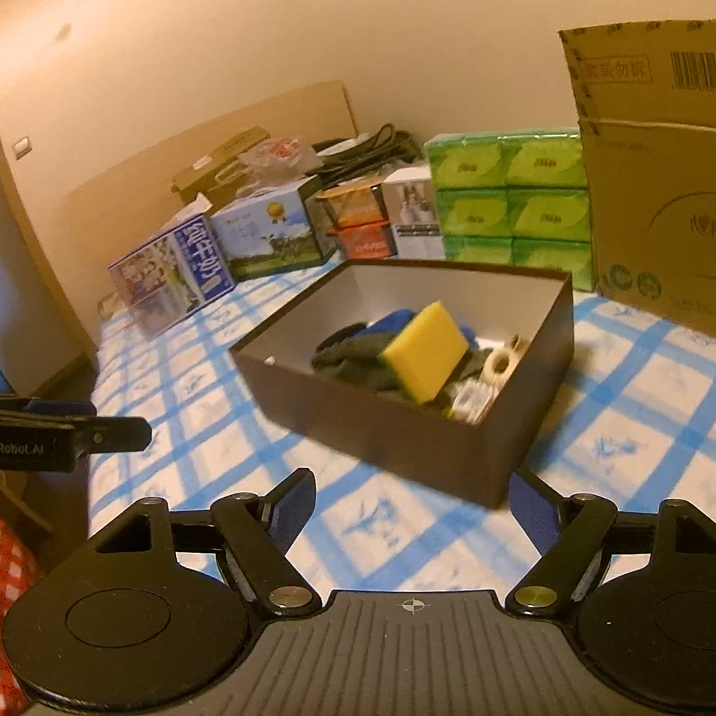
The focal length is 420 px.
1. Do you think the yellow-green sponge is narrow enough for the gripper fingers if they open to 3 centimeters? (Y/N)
N
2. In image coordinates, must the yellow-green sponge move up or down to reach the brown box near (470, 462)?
down
